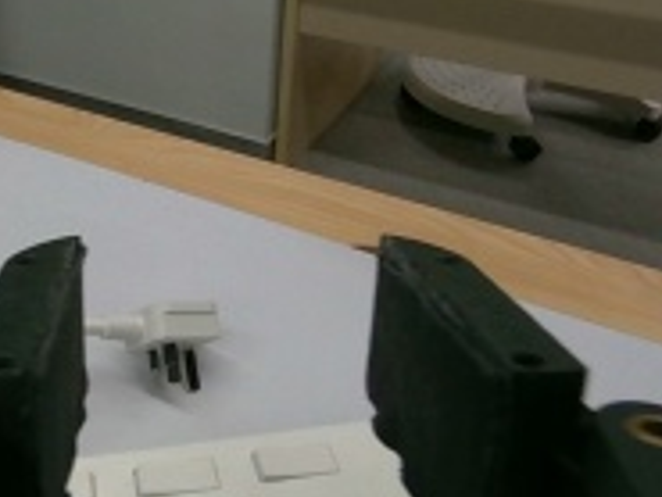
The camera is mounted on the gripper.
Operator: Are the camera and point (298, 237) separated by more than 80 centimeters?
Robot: No
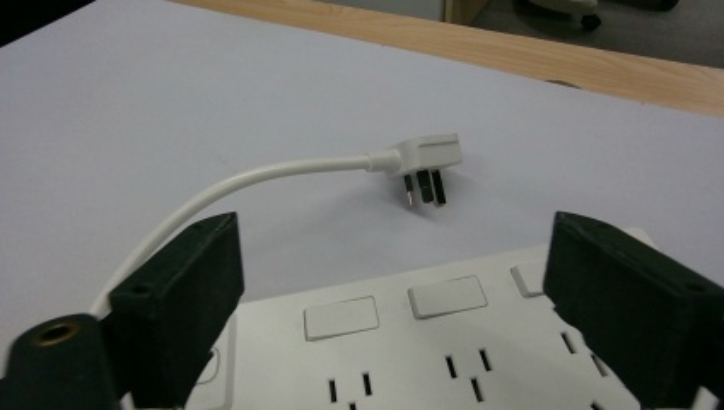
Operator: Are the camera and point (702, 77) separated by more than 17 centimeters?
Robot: Yes
